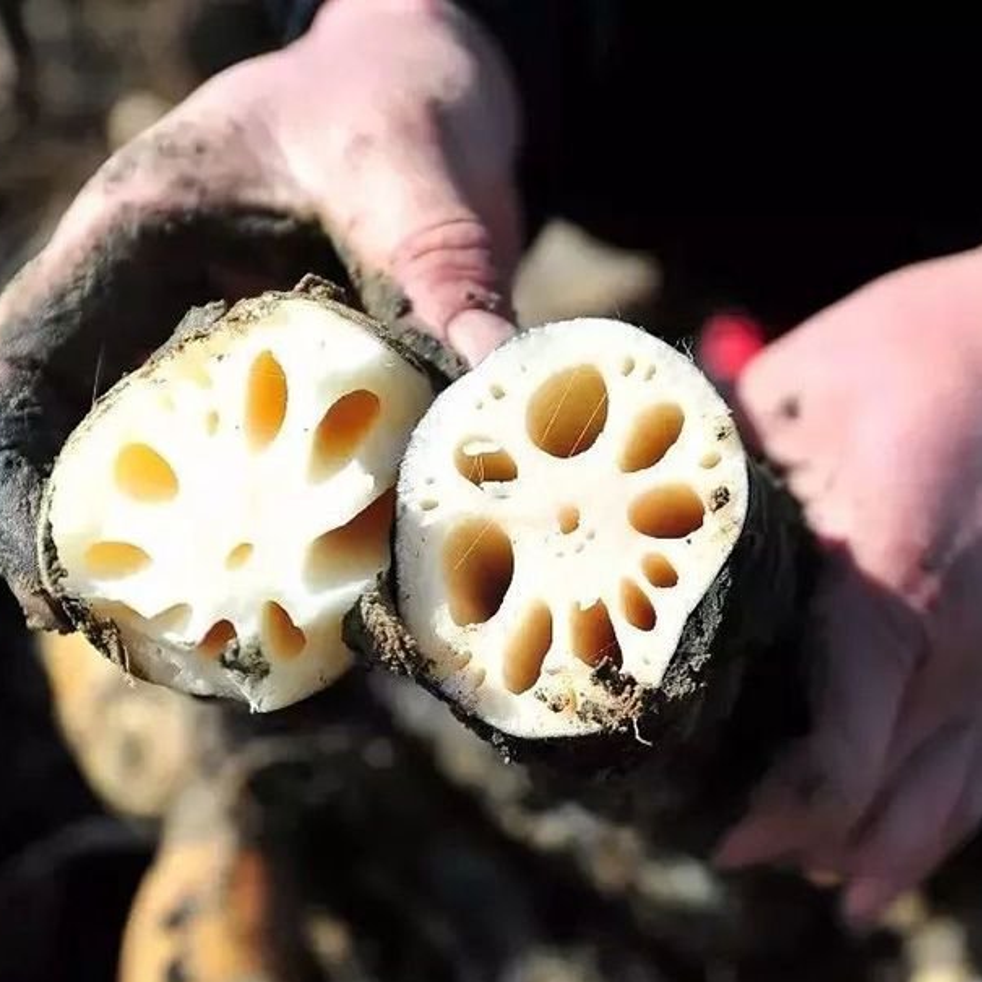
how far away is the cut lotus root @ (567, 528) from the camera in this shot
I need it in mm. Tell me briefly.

About 376 mm.

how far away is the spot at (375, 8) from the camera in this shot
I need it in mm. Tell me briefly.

About 505 mm.

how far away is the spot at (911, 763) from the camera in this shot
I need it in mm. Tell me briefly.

About 497 mm.

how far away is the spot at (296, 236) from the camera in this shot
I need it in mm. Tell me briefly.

About 448 mm.

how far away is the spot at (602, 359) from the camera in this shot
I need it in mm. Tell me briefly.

About 374 mm.

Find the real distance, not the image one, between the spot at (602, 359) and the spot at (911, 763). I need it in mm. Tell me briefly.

Roughly 159 mm.

